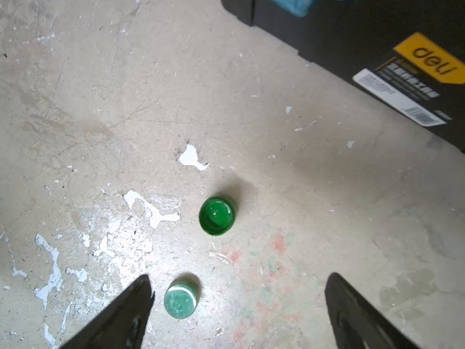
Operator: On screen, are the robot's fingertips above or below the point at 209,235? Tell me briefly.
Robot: The robot's fingertips appear below the point at 209,235 in the image.
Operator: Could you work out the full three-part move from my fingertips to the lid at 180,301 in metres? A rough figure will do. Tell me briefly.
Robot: I'd say 0.06 metres left, 0.10 metres down and 0.06 metres forward.
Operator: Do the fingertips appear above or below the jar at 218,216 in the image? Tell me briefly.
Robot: The fingertips appear below the jar at 218,216 in the image.
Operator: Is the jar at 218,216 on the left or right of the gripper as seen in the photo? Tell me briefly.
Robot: left
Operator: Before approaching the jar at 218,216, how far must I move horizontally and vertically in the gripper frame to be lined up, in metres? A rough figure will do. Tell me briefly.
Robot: The gripper should go 0.02 metres left and 0.02 metres down.
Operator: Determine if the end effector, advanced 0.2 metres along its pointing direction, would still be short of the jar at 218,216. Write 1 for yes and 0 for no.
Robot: 0
